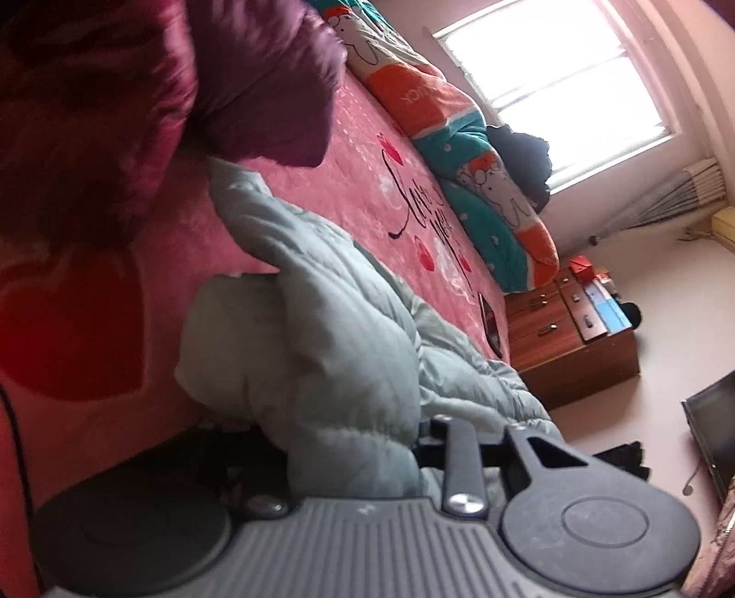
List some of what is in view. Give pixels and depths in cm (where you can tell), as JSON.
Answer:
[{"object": "maroon coat", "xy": [92, 115]}, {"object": "wooden nightstand", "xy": [573, 340], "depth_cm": 134.0}, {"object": "pale blue-green padded jacket", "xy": [331, 331]}, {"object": "pink heart-print blanket", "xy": [367, 183], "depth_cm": 38.6}, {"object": "purple coat", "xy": [266, 92], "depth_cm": 15.6}]

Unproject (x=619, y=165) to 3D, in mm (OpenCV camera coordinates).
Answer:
(1702, -1086, 1649)

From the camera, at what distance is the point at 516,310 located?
1.887m

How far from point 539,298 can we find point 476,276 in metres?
1.424

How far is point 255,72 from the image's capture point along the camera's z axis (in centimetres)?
14.0

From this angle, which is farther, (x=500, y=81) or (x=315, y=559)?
(x=500, y=81)

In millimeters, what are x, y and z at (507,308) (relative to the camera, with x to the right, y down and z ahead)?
(857, -108, 1968)

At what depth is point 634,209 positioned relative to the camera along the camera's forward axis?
163.6 cm

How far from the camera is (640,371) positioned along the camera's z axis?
1.233m

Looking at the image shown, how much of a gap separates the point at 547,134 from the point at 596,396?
1.699m

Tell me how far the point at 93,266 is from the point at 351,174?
0.309 meters

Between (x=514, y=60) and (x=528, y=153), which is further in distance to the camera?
(x=514, y=60)

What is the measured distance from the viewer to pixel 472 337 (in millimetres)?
459

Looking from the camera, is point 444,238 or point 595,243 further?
point 595,243

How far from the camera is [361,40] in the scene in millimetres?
649

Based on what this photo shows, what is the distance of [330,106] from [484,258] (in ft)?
2.472

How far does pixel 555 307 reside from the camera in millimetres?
1643

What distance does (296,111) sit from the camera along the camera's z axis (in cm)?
17.5
